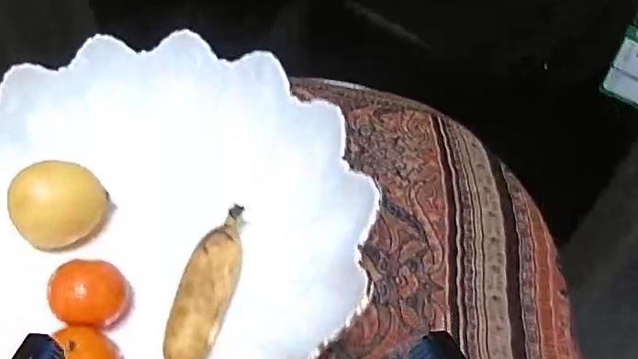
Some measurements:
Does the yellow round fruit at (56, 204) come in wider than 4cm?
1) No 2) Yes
2
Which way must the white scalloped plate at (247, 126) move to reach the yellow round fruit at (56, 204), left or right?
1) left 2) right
1
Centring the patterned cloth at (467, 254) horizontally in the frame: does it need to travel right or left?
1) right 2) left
2
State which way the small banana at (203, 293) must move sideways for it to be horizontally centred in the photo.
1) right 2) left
1
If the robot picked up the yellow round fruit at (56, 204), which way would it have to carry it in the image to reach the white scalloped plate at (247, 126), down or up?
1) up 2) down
1
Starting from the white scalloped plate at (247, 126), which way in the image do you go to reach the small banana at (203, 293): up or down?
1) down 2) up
1
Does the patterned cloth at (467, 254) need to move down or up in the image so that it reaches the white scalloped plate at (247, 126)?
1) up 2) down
1
